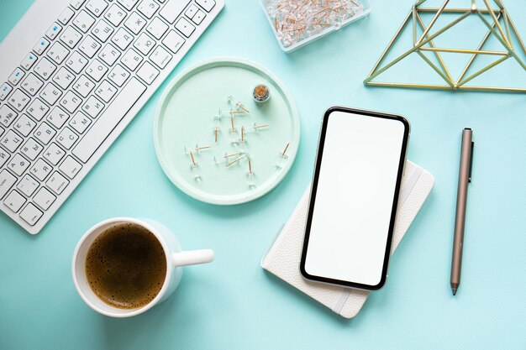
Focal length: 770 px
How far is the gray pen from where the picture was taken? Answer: Around 0.671 meters.
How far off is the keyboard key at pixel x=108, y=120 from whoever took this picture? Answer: Maybe 0.672 meters.
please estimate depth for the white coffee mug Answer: 0.608 meters.
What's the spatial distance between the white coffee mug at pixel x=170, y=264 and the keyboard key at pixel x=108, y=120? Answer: Roughly 0.149 meters.
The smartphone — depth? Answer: Its depth is about 0.657 meters.
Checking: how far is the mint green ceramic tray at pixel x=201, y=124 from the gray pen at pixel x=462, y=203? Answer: roughly 0.239 meters
